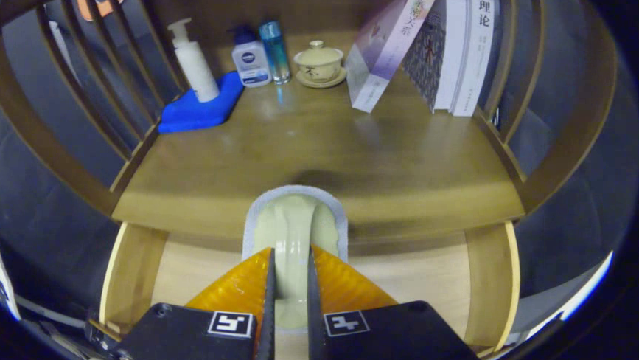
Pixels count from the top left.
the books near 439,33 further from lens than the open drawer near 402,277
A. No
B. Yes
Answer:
A
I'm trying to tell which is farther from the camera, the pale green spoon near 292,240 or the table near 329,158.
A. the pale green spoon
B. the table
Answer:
B
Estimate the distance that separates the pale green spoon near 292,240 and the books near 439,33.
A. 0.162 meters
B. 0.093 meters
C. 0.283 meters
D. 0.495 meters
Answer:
C
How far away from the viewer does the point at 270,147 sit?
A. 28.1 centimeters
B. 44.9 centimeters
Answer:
A
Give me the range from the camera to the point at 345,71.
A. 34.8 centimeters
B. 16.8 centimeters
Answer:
A
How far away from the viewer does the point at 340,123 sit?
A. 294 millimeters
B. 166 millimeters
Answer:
A
